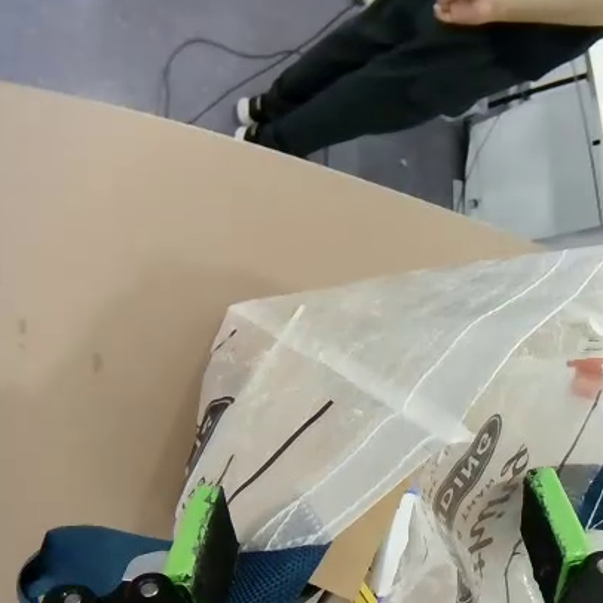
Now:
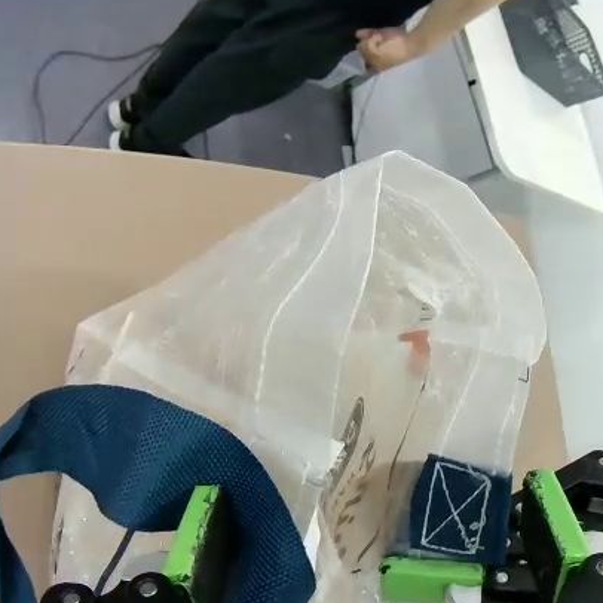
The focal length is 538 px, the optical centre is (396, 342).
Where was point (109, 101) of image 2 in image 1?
[237, 95]
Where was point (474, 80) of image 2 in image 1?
[598, 141]
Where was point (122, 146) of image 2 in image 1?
[246, 142]
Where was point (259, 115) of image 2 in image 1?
[379, 135]
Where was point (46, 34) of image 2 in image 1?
[186, 20]
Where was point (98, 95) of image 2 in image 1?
[226, 86]
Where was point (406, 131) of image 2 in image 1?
[518, 175]
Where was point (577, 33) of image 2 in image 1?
out of view
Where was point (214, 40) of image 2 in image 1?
[355, 58]
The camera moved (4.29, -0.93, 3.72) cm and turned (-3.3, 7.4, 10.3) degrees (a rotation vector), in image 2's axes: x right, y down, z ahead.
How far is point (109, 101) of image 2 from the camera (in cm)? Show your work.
Match in image 1: (237, 95)
Lens distortion: too large to triangulate
Depth by eye: about 121.0 cm
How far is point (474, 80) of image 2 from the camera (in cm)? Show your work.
Match in image 1: (598, 141)
Lens distortion: too large to triangulate
Depth by eye: about 89.9 cm
